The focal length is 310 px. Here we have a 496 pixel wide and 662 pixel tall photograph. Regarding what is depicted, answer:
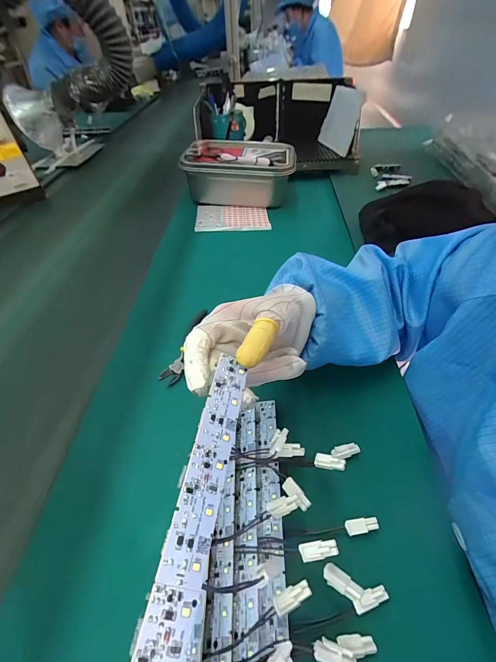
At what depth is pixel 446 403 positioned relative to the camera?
12.64 inches

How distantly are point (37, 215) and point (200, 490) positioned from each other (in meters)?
0.818

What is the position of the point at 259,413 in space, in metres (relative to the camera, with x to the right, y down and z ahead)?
(0.012, 0.088, 0.331)

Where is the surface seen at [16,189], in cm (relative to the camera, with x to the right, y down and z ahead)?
(-54.6, -33.2, 73.1)

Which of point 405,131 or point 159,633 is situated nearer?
point 159,633

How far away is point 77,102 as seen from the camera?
90.9 centimetres

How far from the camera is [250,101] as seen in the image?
0.884 meters

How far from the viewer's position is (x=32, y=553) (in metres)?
0.269

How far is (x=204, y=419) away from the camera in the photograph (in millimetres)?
190

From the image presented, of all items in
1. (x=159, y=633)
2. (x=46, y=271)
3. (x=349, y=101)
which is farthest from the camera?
(x=349, y=101)

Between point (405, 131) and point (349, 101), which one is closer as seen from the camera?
point (349, 101)

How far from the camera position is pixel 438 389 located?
326 mm

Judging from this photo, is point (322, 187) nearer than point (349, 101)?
Yes

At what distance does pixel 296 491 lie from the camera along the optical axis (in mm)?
245

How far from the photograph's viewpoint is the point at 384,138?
1.078 m

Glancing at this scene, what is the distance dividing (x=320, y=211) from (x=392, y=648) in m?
0.686

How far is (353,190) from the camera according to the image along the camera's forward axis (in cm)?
73.5

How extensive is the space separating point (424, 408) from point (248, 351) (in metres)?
0.248

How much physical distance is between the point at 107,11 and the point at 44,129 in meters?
0.373

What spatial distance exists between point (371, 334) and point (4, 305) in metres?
0.548

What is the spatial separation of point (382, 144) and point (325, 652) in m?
1.293

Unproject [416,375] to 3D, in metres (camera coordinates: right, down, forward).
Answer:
(0.189, 0.050, 0.348)

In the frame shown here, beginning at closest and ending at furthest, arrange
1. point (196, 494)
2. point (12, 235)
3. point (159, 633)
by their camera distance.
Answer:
point (159, 633) < point (196, 494) < point (12, 235)
